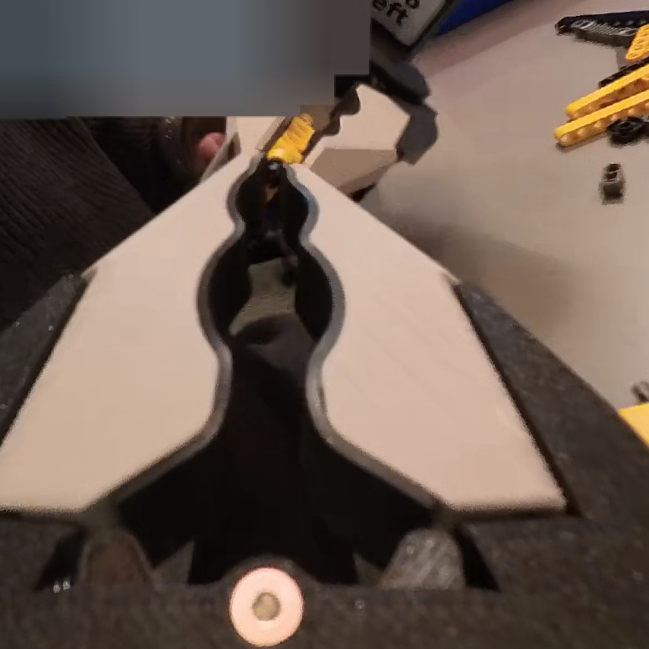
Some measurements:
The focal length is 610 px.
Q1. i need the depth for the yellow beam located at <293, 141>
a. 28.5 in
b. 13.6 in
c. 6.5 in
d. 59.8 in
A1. c

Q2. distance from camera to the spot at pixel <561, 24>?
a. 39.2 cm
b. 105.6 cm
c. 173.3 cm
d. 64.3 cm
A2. a

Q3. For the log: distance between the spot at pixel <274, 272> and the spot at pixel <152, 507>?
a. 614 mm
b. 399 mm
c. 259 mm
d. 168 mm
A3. c

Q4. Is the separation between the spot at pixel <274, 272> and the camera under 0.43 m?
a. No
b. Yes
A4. b

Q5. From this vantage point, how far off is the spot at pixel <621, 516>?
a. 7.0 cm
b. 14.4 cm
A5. a

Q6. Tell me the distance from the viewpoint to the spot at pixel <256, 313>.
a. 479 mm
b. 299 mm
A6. b

